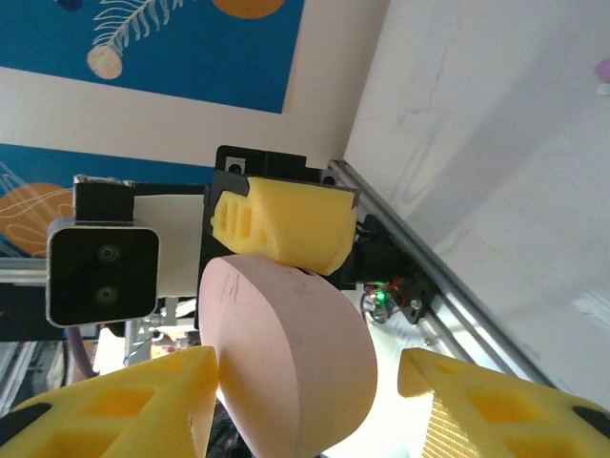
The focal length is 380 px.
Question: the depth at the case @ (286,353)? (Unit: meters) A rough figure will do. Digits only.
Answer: 0.08

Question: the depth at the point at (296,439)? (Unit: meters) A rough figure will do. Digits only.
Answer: 0.07

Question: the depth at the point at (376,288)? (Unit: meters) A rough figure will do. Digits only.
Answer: 0.58

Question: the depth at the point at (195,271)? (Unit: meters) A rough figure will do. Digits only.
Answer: 0.18

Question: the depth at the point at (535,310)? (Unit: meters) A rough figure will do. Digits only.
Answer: 0.35

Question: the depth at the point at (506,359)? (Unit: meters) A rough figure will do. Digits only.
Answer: 0.38

